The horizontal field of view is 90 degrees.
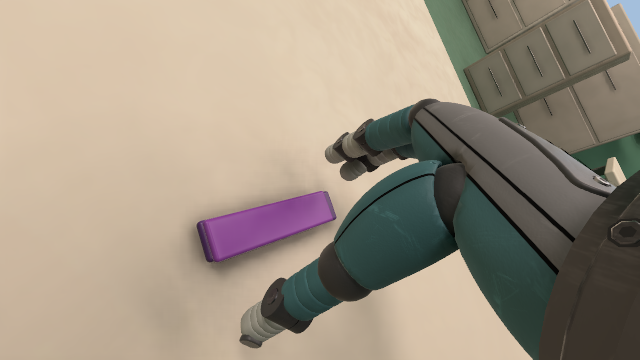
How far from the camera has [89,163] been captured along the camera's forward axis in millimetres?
131

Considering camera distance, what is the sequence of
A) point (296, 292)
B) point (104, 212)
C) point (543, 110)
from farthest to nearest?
point (543, 110), point (104, 212), point (296, 292)

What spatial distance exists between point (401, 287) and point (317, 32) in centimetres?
21.9

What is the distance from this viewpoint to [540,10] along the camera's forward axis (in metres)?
3.640

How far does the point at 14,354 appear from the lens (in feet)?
0.328

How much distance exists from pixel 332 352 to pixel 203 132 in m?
0.139

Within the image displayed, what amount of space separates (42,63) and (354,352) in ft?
0.684

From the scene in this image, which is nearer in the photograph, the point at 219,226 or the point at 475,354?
the point at 219,226

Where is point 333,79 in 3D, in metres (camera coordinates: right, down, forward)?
(0.011, -0.084, 0.267)

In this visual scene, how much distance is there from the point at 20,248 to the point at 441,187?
13.7 centimetres

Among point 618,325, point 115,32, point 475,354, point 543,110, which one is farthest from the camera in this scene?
point 543,110

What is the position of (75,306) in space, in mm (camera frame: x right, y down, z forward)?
(-87, 45, 113)

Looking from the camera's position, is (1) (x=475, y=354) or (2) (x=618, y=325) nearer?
(2) (x=618, y=325)

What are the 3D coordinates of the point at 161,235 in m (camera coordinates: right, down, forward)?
(-0.069, 0.024, 0.139)

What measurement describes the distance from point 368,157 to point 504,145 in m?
0.106

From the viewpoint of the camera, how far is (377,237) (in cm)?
8.0

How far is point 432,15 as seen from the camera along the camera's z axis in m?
3.133

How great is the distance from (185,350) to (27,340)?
0.051 m

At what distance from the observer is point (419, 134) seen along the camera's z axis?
0.099 meters

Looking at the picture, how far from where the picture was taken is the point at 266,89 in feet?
0.694

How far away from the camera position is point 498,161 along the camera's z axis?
0.068 metres

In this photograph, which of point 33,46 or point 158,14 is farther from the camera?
point 158,14

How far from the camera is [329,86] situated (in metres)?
0.260
